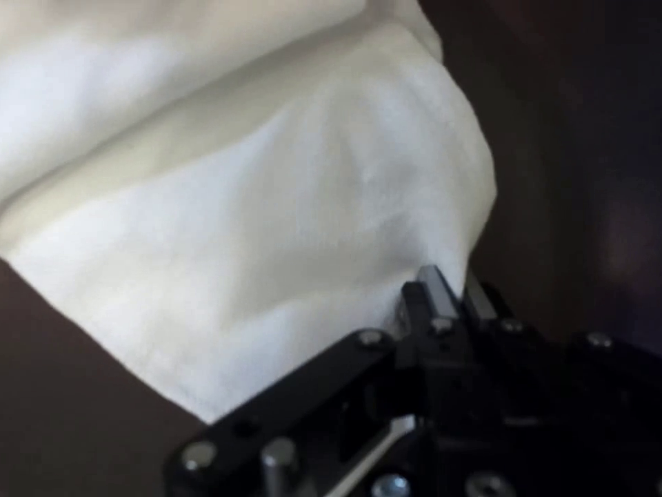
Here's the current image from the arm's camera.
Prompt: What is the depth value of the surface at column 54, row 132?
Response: Roughly 15.0 centimeters

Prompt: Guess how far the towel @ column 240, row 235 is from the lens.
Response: Roughly 15.5 centimeters

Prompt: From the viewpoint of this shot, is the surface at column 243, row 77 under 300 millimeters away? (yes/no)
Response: Yes

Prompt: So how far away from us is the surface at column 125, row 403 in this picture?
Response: Roughly 17.4 centimeters

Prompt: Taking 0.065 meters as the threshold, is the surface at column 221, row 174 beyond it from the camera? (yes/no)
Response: Yes

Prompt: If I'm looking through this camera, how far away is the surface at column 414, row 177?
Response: Roughly 15.6 centimeters

